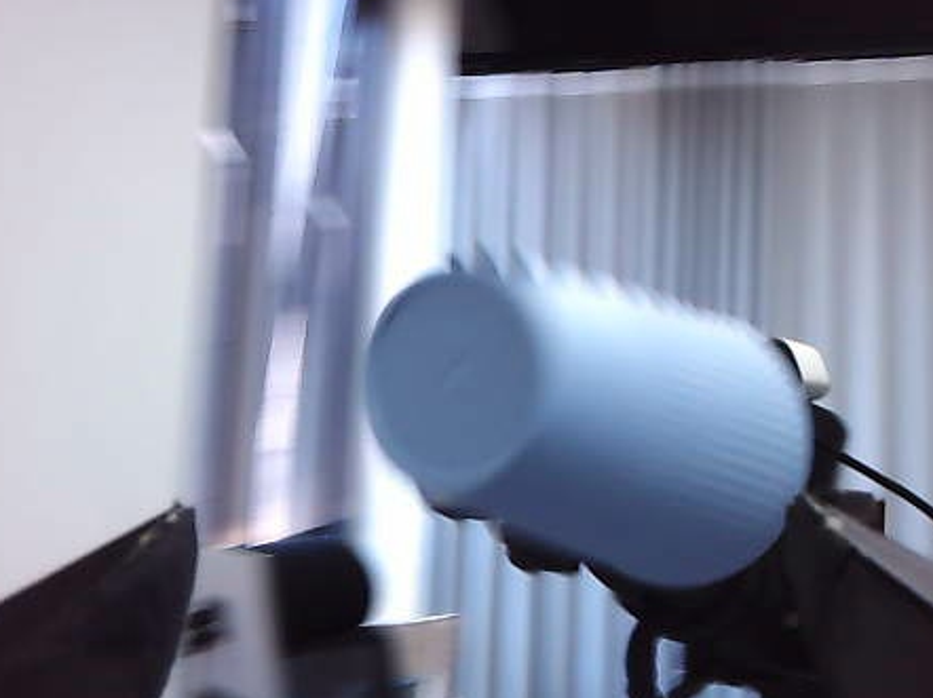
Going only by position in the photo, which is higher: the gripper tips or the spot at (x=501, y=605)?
the gripper tips
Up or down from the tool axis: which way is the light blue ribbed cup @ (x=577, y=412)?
down
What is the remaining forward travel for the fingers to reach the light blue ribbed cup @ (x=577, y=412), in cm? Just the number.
9.1
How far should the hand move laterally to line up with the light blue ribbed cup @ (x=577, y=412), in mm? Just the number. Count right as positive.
20
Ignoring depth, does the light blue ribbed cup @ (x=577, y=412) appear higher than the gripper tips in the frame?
yes
